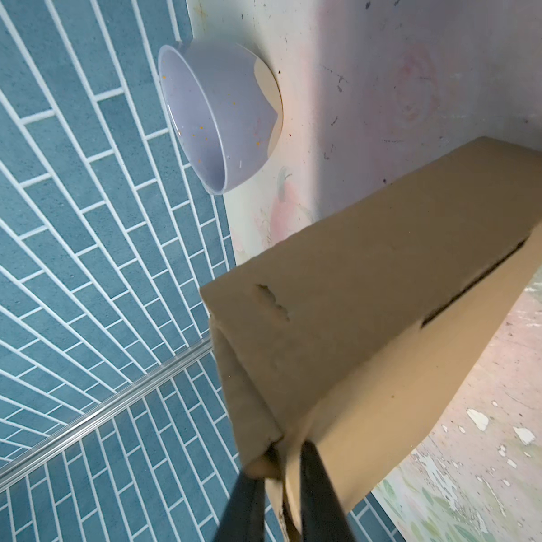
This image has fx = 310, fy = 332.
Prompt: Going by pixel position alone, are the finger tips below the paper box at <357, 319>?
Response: Yes

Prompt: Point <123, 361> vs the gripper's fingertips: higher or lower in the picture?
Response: Higher

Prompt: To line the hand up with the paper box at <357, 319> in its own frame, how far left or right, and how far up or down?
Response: Right by 2.3 cm; up by 3.8 cm

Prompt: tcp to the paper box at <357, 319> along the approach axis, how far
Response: 1.3 cm

